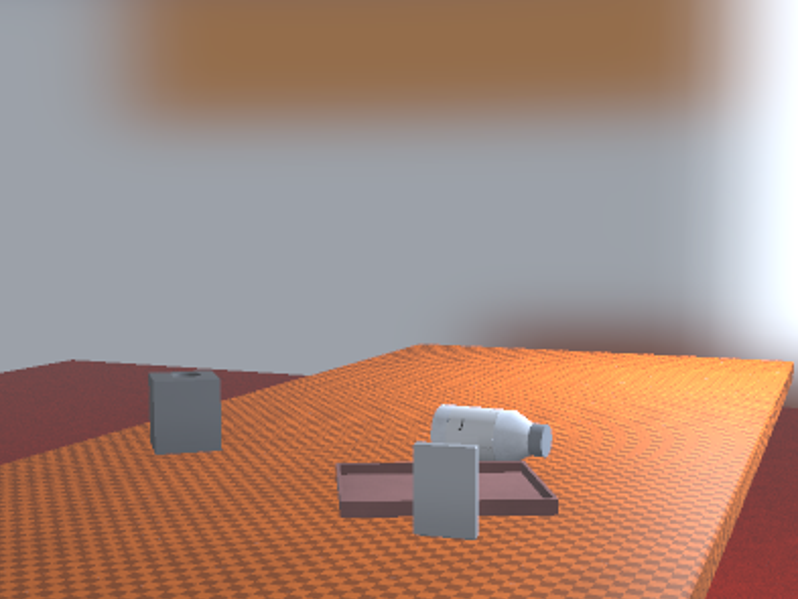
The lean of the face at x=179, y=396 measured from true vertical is 0 deg.
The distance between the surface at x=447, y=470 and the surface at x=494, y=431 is 21.8 centimetres.
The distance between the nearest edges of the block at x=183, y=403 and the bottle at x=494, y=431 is 21.1 centimetres.
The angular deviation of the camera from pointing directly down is 86 deg.
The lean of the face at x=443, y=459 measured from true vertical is 0 deg.
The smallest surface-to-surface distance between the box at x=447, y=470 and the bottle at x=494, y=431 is 20.3 centimetres.
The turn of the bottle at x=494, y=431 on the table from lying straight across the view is 26 deg.
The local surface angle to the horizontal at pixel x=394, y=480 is 2 deg.
